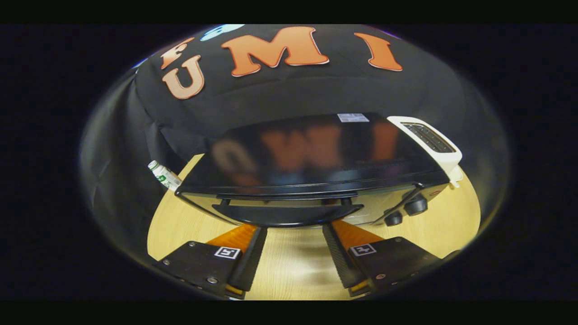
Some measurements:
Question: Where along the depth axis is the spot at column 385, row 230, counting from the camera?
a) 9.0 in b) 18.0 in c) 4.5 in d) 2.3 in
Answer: a

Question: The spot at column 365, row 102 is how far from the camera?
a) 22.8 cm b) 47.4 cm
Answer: b

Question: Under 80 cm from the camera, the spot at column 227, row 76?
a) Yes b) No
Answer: a

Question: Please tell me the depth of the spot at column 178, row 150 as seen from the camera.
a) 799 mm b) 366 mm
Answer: a

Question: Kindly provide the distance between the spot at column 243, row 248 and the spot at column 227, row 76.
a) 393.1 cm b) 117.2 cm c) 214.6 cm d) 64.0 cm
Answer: d

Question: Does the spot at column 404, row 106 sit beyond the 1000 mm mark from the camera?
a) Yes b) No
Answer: b

